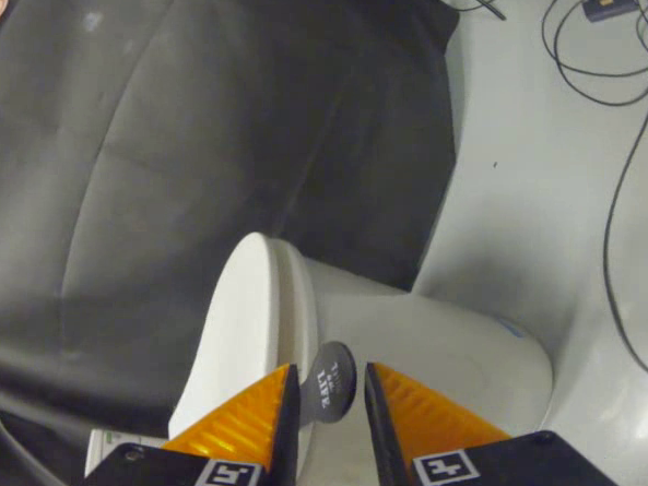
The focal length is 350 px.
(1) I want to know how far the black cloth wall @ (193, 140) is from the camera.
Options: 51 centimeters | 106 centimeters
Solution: 51 centimeters
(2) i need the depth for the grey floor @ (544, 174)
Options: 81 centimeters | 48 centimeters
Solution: 48 centimeters
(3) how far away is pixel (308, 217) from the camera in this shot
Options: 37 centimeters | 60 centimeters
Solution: 60 centimeters
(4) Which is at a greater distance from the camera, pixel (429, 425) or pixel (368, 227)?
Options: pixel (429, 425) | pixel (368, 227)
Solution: pixel (368, 227)
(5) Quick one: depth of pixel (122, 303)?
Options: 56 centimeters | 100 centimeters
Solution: 56 centimeters
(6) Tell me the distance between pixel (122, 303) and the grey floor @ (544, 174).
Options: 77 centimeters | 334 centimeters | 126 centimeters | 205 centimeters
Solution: 77 centimeters
